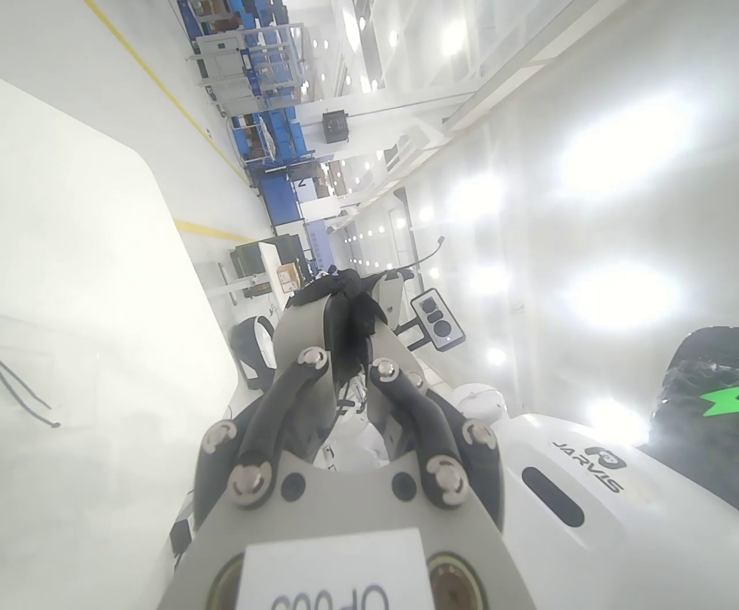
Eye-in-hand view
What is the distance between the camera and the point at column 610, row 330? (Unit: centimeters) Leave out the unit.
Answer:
459
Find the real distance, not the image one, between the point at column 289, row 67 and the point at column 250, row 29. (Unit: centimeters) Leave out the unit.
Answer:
78
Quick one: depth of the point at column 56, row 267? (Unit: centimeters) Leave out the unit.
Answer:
31
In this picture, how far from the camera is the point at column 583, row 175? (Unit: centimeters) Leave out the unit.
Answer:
446
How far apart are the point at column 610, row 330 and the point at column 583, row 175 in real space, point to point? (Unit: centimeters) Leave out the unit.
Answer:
276
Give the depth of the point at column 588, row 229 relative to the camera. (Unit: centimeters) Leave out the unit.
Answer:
455
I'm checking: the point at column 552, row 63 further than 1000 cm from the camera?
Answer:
No.
